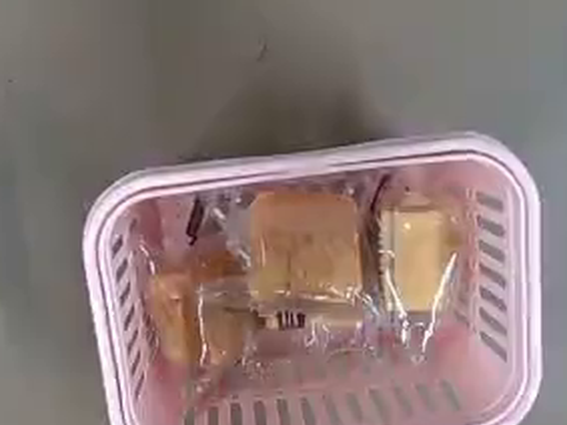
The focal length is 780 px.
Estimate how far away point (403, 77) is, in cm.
58.6
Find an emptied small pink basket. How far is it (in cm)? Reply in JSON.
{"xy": [345, 409], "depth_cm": 53.4}
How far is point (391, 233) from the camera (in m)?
0.53
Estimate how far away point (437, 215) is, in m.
0.52
